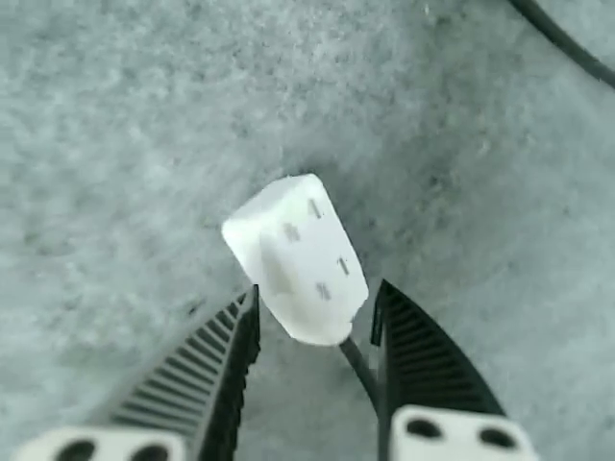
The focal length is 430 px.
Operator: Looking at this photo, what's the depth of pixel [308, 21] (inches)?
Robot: Somewhere near 5.4 inches.
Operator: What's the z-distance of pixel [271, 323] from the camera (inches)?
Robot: Maybe 6.2 inches.
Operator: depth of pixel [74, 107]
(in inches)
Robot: 5.1 inches.
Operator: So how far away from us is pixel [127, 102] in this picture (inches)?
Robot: About 5.2 inches from the camera.
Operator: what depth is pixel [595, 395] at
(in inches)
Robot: That's 7.5 inches.
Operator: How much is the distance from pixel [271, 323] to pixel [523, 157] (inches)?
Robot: approx 4.4 inches
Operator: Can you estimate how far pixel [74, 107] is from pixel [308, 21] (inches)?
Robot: Roughly 3.0 inches in a straight line.
